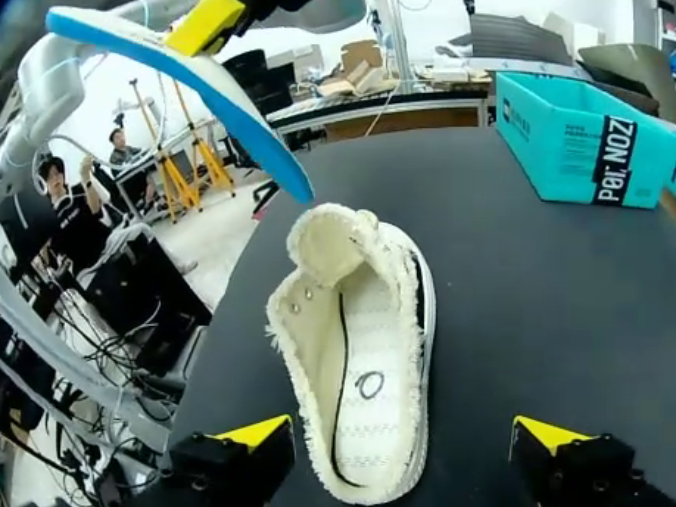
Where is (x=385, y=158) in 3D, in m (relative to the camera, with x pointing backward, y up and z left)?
(-0.585, 0.188, -0.086)

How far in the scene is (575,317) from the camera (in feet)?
0.737

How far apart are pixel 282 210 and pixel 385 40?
1467 millimetres

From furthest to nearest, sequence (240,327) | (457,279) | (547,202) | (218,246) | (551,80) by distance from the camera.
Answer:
(218,246) > (551,80) > (547,202) > (240,327) > (457,279)

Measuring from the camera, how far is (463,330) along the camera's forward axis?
25.4 centimetres

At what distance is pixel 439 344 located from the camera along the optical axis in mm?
251

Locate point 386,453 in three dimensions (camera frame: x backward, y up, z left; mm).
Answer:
(-162, -123, -26)

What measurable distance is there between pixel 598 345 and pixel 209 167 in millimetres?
3498

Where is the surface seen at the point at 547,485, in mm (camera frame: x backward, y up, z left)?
(-50, -60, -53)

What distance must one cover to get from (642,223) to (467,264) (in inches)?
12.14

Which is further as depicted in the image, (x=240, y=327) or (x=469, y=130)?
(x=469, y=130)

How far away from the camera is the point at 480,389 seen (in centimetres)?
20.7

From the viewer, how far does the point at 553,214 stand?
34.4 cm

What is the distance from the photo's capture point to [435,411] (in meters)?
0.206

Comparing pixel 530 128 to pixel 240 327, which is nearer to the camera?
pixel 240 327

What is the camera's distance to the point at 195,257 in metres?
2.303

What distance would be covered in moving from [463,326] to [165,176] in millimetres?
3528

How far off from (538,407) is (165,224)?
3.708 metres

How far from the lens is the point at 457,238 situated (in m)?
0.352

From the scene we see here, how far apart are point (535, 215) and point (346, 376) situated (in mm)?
324

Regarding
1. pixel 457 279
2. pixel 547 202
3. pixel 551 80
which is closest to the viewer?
pixel 457 279

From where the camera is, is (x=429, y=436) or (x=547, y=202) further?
(x=547, y=202)

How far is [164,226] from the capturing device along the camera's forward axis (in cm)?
315.1
